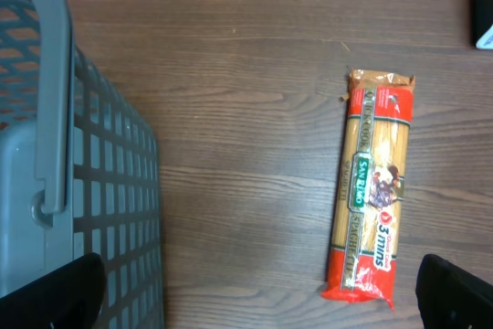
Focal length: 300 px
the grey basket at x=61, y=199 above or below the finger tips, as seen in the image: above
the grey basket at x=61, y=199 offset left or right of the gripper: 11 cm to the left
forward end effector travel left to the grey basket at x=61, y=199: 7 cm
